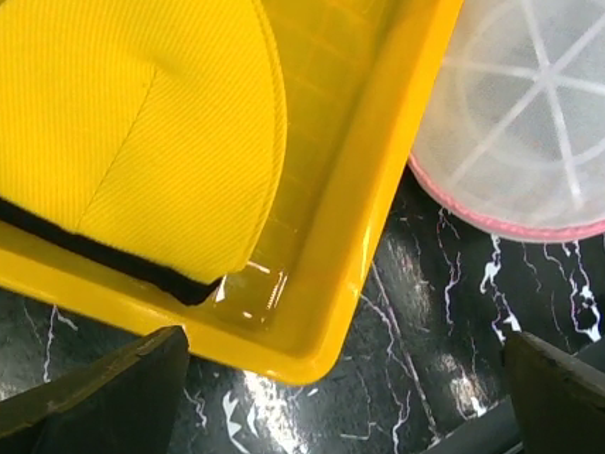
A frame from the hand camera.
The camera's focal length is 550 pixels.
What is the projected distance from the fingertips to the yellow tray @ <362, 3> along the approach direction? 23.4cm.
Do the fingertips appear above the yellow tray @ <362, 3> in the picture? No.
